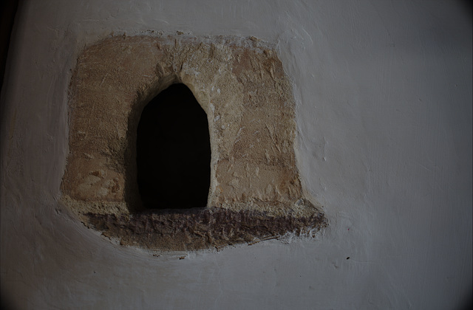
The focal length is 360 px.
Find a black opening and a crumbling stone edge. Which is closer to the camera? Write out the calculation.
Black opening: at (174, 152), depth ≈ 125.0 cm
Crumbling stone edge: at (199, 227), depth ≈ 97.3 cm
Compare the depths: 97.3 < 125.0
Closer to the camera: crumbling stone edge
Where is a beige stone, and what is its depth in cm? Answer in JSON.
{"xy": [225, 102], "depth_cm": 98.5}
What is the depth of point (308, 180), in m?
0.99
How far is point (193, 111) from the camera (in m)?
1.27
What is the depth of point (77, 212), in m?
0.97
